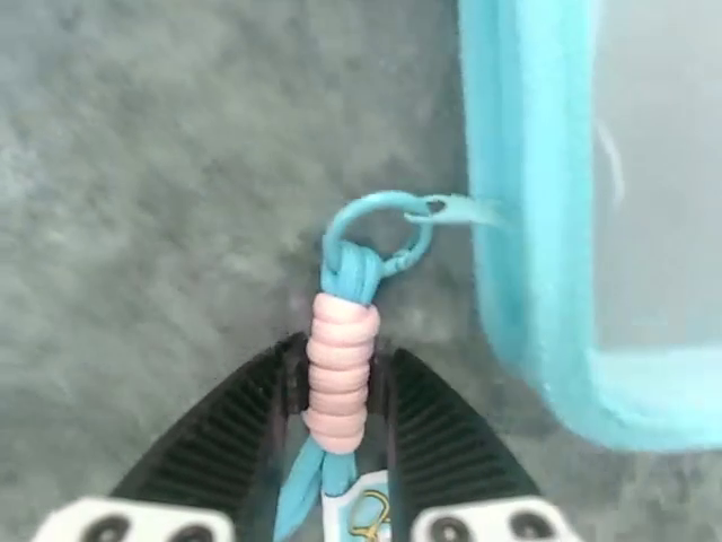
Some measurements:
Q1. I need the actual distance from point <680, 46> to point <626, 524>, not the on-screen one. Use a full sentence.
A1. As the crow flies, point <680, 46> to point <626, 524> is 12.2 centimeters.

Q2. I need the actual distance from point <451, 295> to point <37, 522>, not the on-screen one. Use a full sentence.
A2. As the crow flies, point <451, 295> to point <37, 522> is 12.7 centimeters.

Q3. I need the actual distance from point <12, 407> to point <131, 195>, not the on-screen one. Use a full sentence.
A3. As the crow flies, point <12, 407> to point <131, 195> is 6.4 centimeters.

Q4. Looking at this photo, would you say point <451, 295> is nearer to the camera than point <626, 524>? Yes or no?
A4. yes

Q5. Of point <370, 477> and point <680, 46>, which has the smaller depth? Use a full sentence.
A5. Looking at point <370, 477> and point <680, 46>, the camera sits closer to point <680, 46>.

